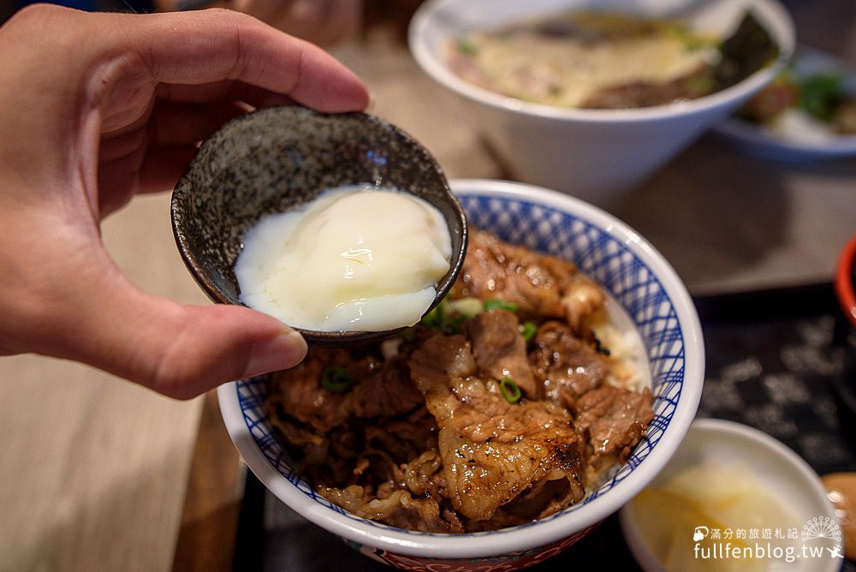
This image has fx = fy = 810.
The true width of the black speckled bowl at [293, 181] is 83 mm.
